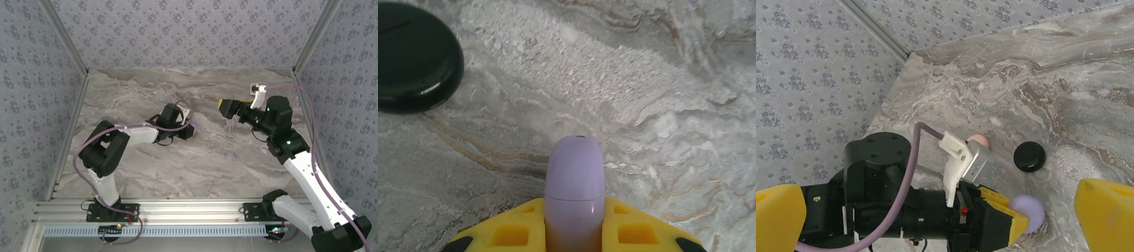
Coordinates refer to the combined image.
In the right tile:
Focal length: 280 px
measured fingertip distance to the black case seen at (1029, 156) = 0.358 m
